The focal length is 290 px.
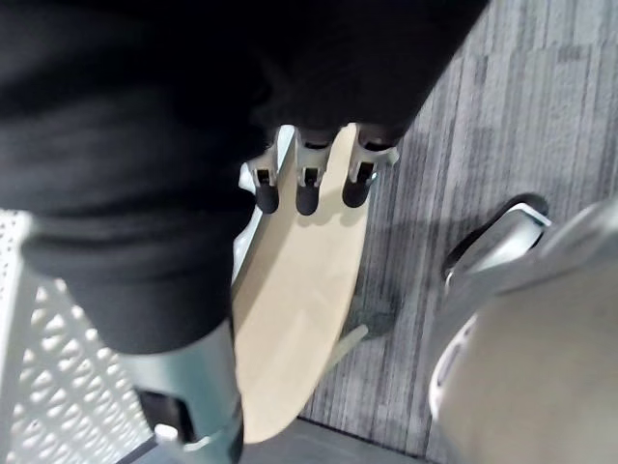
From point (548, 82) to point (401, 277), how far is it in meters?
0.397

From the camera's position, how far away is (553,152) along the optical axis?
1.514 feet

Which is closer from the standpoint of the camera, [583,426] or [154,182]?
[154,182]

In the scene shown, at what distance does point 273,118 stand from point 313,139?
61 millimetres

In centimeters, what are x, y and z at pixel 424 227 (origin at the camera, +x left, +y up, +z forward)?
(-23.4, 2.9, 55.2)

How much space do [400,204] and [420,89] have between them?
52.0cm

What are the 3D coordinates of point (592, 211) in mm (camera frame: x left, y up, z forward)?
(-212, 23, 210)

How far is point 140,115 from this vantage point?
0.042 metres

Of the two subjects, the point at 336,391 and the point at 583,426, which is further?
the point at 336,391

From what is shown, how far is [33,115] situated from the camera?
0.038 m

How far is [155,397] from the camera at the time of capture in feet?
0.226

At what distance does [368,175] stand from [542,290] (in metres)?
0.146

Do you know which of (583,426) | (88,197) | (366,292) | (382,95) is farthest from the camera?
(366,292)

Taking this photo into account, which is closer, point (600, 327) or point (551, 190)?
point (600, 327)

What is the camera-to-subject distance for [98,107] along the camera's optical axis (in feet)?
0.130

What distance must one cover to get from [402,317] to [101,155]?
605 mm

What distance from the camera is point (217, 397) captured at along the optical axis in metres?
0.077

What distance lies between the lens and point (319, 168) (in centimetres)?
14.9

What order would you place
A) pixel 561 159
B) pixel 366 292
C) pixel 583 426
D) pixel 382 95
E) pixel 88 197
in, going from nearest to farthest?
pixel 88 197 < pixel 382 95 < pixel 583 426 < pixel 561 159 < pixel 366 292

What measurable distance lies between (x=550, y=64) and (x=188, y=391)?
0.654 metres

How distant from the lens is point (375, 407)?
61.1 centimetres

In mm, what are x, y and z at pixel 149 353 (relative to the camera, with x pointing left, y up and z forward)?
(32, -23, 62)

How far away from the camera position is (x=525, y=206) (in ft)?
1.576
